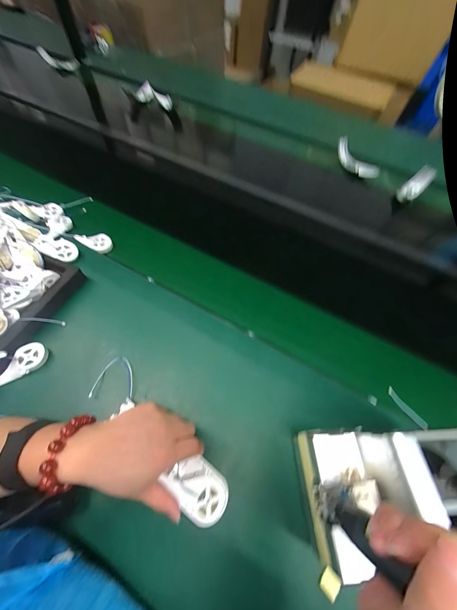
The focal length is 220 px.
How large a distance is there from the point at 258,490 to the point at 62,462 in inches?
9.72

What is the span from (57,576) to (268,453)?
254 millimetres

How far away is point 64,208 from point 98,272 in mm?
251

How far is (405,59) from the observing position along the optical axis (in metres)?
1.17

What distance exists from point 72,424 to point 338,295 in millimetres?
1269

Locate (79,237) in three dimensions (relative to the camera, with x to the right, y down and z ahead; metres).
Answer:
(-0.341, -0.154, 0.502)

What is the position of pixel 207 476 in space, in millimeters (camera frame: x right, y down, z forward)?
(-28, 223, 286)

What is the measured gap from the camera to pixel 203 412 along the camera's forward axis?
35.2 centimetres

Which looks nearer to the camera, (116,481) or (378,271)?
(116,481)

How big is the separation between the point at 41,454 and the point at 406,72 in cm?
213.3

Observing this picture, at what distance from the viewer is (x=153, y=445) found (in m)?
0.25

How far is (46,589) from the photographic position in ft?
0.65

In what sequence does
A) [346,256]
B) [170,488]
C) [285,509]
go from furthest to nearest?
1. [346,256]
2. [285,509]
3. [170,488]

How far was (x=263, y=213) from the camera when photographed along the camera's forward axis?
1120mm

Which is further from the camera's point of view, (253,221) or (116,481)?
(253,221)

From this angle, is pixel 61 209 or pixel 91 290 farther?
pixel 61 209

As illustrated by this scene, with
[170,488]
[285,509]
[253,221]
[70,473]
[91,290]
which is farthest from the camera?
[253,221]

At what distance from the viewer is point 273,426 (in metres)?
0.34

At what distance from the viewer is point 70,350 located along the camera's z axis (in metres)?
0.39

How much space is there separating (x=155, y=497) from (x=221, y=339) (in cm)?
23.6

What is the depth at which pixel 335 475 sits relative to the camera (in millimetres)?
259

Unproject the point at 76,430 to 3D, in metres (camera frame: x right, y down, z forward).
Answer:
(-0.176, 0.146, 0.255)

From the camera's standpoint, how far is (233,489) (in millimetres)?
305
